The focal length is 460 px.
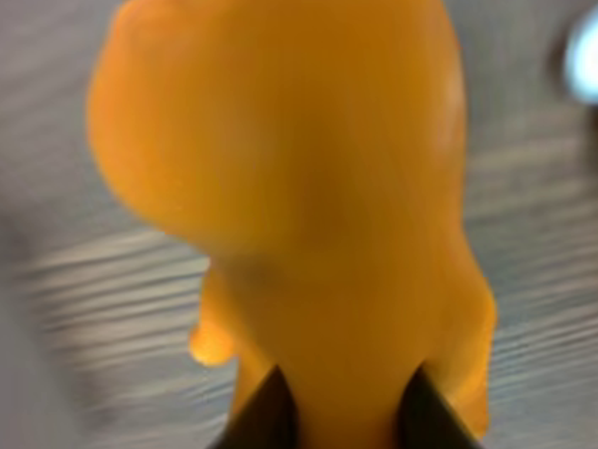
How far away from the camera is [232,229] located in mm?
81

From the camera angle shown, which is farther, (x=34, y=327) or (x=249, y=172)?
(x=34, y=327)

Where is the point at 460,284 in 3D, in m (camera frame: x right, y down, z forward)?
(0.032, 0.012, 0.088)

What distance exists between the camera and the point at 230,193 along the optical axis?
0.258ft

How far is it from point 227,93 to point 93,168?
115 mm

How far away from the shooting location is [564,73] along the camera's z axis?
14.2 centimetres

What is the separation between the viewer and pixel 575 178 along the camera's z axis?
0.155 m

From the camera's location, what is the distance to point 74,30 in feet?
0.507

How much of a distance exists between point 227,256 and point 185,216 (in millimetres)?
10

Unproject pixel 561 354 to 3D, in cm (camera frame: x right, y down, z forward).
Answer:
(10.9, 5.4, 18.2)

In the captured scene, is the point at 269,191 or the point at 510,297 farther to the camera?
the point at 510,297

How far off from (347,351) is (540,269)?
0.414 feet

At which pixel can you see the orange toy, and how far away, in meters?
(304, 172), 0.076 meters

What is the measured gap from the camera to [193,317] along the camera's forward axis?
192 mm

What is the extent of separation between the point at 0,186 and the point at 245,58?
0.145 m

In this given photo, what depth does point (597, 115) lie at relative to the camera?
14.6 centimetres

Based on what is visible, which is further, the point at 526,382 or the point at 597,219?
the point at 526,382

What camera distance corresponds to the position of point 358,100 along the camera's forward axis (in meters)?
0.074
